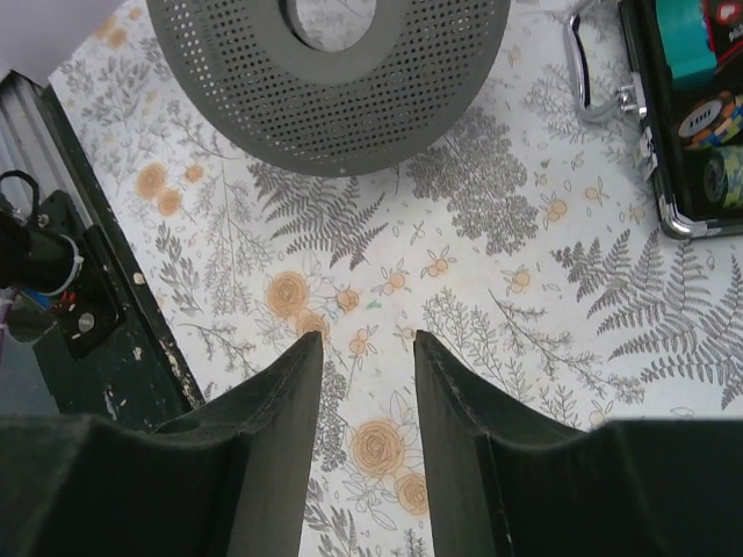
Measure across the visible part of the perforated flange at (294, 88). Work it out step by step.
True size ≈ 17.4 cm
Edge pixels: (184, 88), (478, 88)
Apparent size = 478 − 184 = 294 px
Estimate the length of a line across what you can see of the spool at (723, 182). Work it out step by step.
True size ≈ 3.6 cm
Edge pixels: (723, 147), (723, 209)
Apparent size = 209 − 147 = 62 px
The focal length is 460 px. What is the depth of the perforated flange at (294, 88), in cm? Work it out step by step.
Depth = focal length × true size ÷ apparent size = 460 × 17.4 ÷ 294 = 27.2 cm
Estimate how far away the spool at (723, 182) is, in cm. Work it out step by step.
Depth = focal length × true size ÷ apparent size = 460 × 3.6 ÷ 62 = 26.7 cm
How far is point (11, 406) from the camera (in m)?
0.47
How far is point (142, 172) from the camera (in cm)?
48.5
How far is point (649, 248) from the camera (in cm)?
30.9
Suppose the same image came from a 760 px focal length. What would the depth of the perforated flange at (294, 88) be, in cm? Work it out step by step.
Depth = focal length × true size ÷ apparent size = 760 × 17.4 ÷ 294 = 45.0 cm
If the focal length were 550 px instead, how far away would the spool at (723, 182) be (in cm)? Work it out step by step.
Depth = focal length × true size ÷ apparent size = 550 × 3.6 ÷ 62 = 31.9 cm
